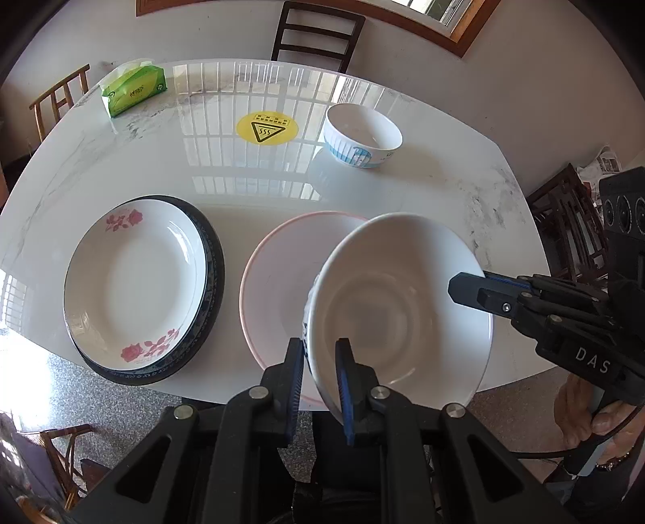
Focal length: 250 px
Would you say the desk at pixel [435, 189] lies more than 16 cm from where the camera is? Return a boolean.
True
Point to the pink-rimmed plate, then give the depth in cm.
[274, 282], 17.8 cm
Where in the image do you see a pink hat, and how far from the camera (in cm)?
No pink hat visible.
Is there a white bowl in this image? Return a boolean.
True
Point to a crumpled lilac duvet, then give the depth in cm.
Can't see any crumpled lilac duvet.
